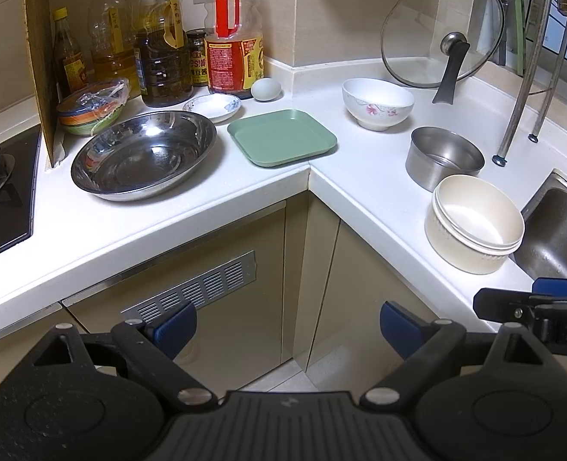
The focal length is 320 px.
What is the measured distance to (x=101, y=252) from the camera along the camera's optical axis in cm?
31.6

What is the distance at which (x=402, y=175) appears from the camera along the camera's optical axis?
422 mm

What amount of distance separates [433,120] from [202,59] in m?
0.49

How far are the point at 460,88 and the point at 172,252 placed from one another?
79.5 centimetres

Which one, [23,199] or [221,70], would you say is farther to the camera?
[221,70]

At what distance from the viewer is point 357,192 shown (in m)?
0.39

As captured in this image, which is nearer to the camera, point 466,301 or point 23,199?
point 466,301

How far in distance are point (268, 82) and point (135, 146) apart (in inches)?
10.61

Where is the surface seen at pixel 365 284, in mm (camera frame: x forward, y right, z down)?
(457, 120, 80)

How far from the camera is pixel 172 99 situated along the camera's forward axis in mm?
571

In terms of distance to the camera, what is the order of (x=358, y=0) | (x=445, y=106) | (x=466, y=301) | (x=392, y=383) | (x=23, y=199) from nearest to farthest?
(x=392, y=383) → (x=466, y=301) → (x=23, y=199) → (x=358, y=0) → (x=445, y=106)

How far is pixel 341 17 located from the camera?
0.53m

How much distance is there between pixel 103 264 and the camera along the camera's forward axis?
0.32 meters

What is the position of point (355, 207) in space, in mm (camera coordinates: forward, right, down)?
(375, 86, -27)

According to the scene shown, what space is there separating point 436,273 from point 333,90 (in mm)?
467

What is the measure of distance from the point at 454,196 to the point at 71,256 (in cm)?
46.5

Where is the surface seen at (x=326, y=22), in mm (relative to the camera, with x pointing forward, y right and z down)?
(526, 82, -404)

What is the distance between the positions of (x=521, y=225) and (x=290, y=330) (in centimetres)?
63.8

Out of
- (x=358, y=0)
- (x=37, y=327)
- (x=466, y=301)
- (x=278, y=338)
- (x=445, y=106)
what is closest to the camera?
(x=466, y=301)

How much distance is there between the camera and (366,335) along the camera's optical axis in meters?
0.52

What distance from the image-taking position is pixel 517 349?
7.2 centimetres

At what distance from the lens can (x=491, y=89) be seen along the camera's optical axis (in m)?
0.63

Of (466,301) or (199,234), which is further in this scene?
(199,234)
